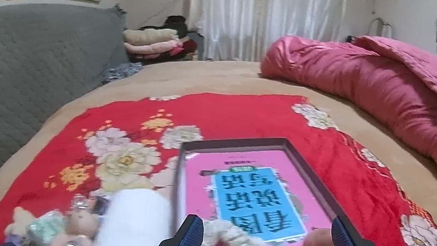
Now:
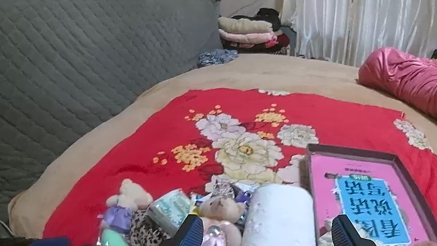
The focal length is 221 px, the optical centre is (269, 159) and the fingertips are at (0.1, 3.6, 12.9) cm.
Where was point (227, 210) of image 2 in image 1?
[79, 224]
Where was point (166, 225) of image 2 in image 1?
out of view
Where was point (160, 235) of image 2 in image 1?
out of view
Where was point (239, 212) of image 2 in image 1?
[95, 224]
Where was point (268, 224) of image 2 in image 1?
[108, 233]
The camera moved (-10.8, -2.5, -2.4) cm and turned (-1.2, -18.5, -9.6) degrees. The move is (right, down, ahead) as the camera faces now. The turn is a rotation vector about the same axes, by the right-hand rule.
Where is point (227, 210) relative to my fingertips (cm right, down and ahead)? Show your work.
In image 1: (79, 224)
Lens distortion: too large to triangulate
Depth by eye ~ 25.9 cm
Right of the camera ~ -5.0 cm
Down from the camera ~ 6.2 cm
From the fingertips = (right, down, depth) - fingertips = (-5.0, 6.2, 25.9) - (0.1, 3.6, 12.9) = (-5.1, 2.6, 13.0) cm
Would the fingertips close on that exact spot? no
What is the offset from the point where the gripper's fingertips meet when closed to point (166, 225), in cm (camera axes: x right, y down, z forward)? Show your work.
In image 1: out of view, so can't triangulate
Depth by eye ~ 26.1 cm
Right of the camera ~ -13.6 cm
Down from the camera ~ 8.6 cm
From the fingertips = (right, down, depth) - fingertips = (-13.6, 8.6, 26.1) - (0.1, 3.6, 12.9) = (-13.7, 5.0, 13.2) cm
Would the fingertips close on that exact spot? no
